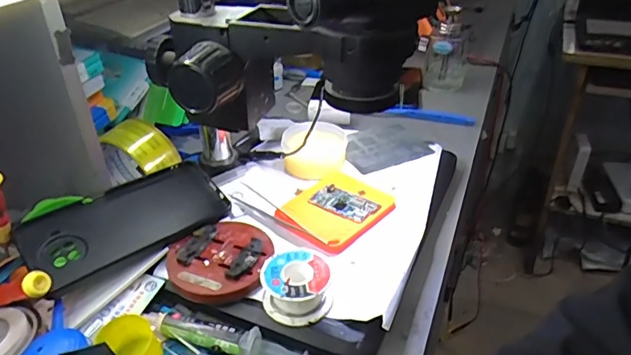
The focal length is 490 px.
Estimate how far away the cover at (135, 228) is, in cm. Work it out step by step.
Edges: (26, 266), (211, 180)
Real size ≈ 18.2 cm
Apparent size = √((211 - 26)² + (266 - 180)²) = 204 px
Distance from the camera = focal length · real size / apparent size = 490 · 18.2 / 204 = 43.7 cm
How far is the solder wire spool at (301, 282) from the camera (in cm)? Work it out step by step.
Edges: (296, 248), (296, 327)
Real size ≈ 6.1 cm
Apparent size = 327 - 248 = 79 px
Distance from the camera = focal length · real size / apparent size = 490 · 6.1 / 79 = 37.8 cm
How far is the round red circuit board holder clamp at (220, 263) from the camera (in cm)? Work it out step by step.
Edges: (167, 254), (273, 254)
Real size ≈ 9.1 cm
Apparent size = 273 - 167 = 106 px
Distance from the camera = focal length · real size / apparent size = 490 · 9.1 / 106 = 42.1 cm
